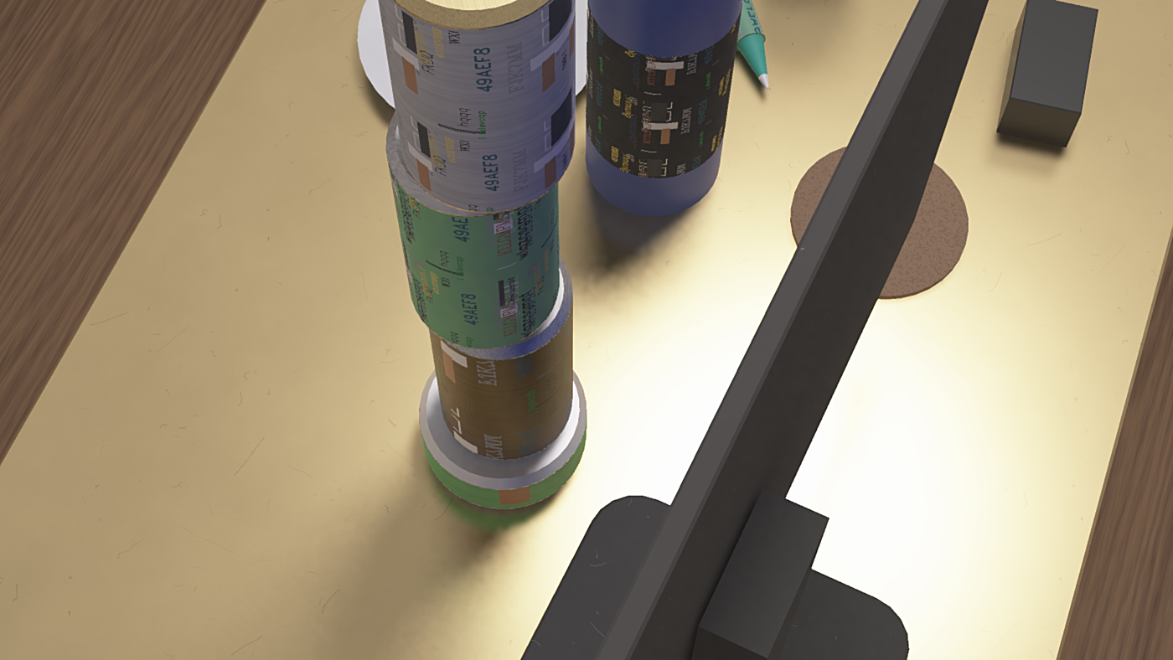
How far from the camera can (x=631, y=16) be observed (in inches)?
32.91

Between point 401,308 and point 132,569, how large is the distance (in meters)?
0.20

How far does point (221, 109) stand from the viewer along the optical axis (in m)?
1.02

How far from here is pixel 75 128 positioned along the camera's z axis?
188.0 cm

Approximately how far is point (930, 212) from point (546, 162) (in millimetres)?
397

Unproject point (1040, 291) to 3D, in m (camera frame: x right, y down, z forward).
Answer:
(0.246, -0.021, 0.972)

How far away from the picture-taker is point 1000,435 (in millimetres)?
933

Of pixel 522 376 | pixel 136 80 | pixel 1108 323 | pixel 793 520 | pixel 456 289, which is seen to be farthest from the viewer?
pixel 136 80

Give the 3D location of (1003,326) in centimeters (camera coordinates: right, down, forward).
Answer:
(22.4, -0.2, 96.2)

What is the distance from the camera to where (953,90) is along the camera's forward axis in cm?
74.0

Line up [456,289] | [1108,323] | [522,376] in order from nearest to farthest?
1. [456,289]
2. [522,376]
3. [1108,323]

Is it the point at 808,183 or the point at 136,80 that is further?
the point at 136,80

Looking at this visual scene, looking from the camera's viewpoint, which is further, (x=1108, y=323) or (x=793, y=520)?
(x=1108, y=323)

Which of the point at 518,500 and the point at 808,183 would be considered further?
the point at 808,183

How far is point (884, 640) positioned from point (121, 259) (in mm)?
454

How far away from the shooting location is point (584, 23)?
3.390 ft

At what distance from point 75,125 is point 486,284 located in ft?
4.19

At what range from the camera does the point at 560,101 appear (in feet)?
2.05

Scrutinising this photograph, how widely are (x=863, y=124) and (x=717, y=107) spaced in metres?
0.41

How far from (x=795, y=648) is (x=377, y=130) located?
376 mm

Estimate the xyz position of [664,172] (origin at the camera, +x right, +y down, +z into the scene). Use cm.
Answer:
(4.1, -8.4, 95.0)

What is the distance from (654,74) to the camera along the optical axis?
0.87 m

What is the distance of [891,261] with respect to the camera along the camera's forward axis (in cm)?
83.4
